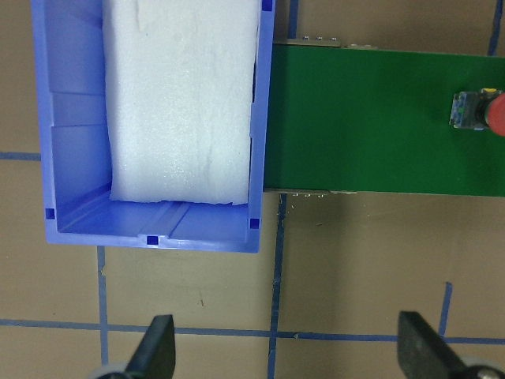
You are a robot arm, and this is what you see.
the green conveyor belt camera distance - 15.3 inches
the green conveyor belt vertical offset from gripper line, gripper frame - 4.3 inches up
the green conveyor belt lateral side vs the fingertips - Right
